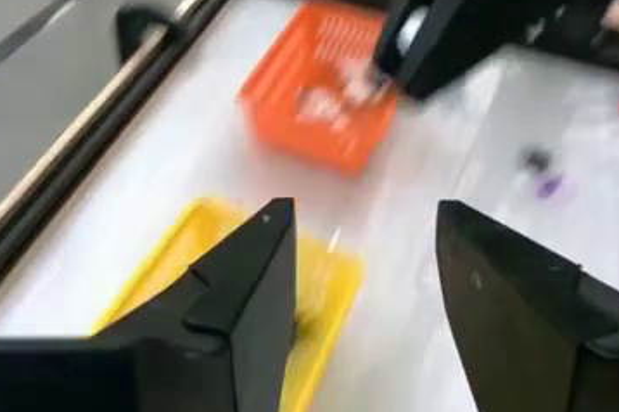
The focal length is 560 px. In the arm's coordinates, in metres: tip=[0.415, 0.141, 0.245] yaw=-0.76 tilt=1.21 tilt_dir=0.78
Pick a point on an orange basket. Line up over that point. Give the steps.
Orange basket: pixel (322, 94)
Spot straight below the gripper: below the picture
Error right in the picture ≈ 0.010 m
Error up in the picture ≈ 0.320 m
Picture right, in the arm's axes = (cos(yaw), sin(yaw)) = (cos(-0.76), sin(-0.76)) = (0.725, -0.689)
Picture up, in the arm's axes = (-sin(yaw), cos(yaw)) = (0.689, 0.725)
Move = error right × picture right + error up × picture up = 0.010 × (0.725, -0.689) + 0.320 × (0.689, 0.725) = (0.228, 0.225) m
Target = tip + move = (0.415, 0.141) + (0.228, 0.225) = (0.643, 0.366) m
Distance to move = √(0.228² + 0.225²) = 0.320 m
Lined up before moving (within 0.02 m)? 0.320 ≥ 0.02, so no
